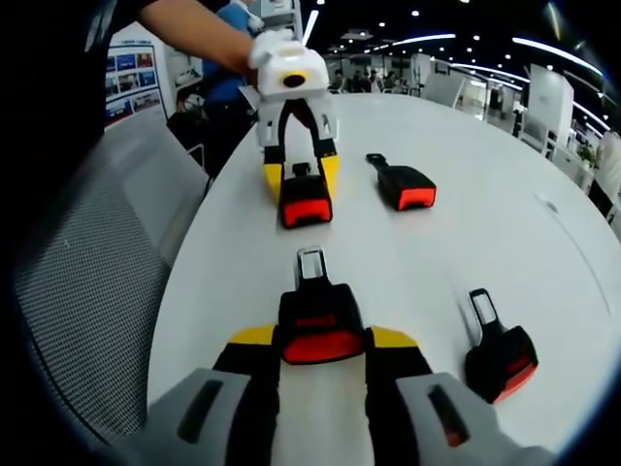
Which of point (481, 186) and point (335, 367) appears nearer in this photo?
point (335, 367)

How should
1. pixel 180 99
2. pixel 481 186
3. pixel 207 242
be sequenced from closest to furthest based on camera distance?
1. pixel 207 242
2. pixel 481 186
3. pixel 180 99

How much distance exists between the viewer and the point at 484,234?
170mm

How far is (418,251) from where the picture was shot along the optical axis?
0.549 feet

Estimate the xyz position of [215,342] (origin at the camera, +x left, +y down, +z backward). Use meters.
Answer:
(0.077, 0.078, -0.126)

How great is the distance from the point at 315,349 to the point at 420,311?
8.0cm

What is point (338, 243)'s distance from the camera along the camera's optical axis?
18.5 cm

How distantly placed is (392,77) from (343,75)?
54.54 inches

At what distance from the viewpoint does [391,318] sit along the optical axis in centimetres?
12.8

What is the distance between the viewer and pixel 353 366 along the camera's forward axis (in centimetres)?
10.9

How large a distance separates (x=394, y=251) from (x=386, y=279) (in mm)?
30

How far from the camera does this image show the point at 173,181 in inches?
9.83

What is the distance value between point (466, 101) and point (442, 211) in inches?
236.65

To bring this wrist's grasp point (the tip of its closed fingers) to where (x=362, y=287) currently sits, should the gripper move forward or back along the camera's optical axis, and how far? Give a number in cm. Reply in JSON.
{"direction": "forward", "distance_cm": 2.4}

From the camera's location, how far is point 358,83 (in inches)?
176.49

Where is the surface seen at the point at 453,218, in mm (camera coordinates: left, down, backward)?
(-151, -21, -192)

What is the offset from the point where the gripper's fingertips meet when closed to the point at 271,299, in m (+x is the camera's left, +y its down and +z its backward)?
(0.040, -0.014, -0.025)

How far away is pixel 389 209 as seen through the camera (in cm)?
21.3

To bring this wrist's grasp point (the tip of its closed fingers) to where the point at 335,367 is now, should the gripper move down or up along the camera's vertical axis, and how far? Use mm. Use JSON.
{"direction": "down", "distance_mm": 19}

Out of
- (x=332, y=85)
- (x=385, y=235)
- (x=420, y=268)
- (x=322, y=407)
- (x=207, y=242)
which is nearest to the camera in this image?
(x=322, y=407)

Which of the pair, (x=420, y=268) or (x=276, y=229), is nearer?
(x=420, y=268)

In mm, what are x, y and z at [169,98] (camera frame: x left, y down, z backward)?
(1555, -1456, -1328)

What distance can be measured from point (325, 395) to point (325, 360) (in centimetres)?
2.4

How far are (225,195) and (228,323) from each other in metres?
0.20

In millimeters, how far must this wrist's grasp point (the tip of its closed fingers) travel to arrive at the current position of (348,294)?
30

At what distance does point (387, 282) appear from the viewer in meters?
0.15

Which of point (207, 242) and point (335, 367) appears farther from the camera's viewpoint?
point (207, 242)
